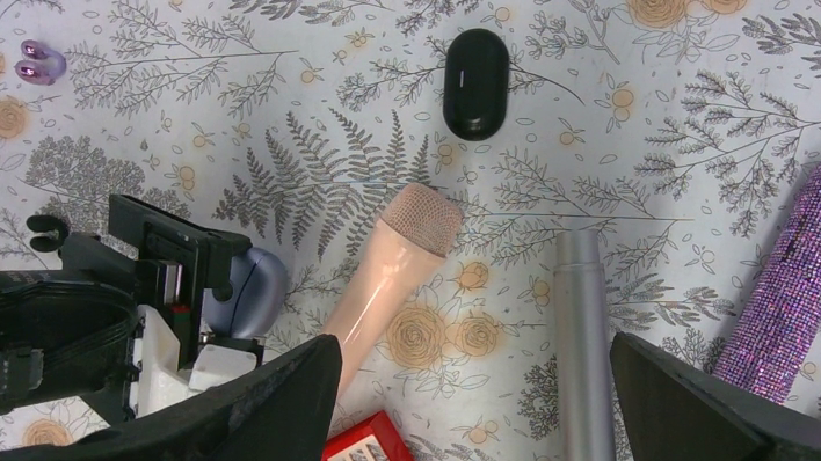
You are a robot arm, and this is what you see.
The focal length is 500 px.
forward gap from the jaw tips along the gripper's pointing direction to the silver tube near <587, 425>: 4.2 cm
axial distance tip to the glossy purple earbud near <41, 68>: 25.1 cm
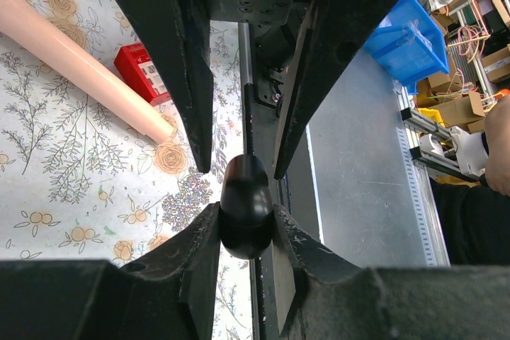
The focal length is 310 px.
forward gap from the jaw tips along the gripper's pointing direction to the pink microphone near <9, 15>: 19.5 cm
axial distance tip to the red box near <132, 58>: 22.7 cm
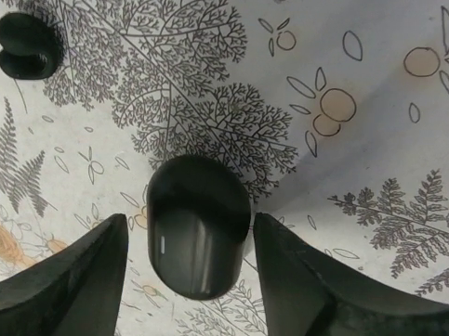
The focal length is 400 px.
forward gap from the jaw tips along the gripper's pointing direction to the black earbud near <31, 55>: 4.7 cm
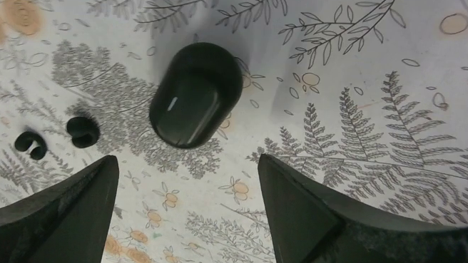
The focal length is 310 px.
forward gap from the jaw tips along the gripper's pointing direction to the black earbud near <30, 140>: 7.5 cm
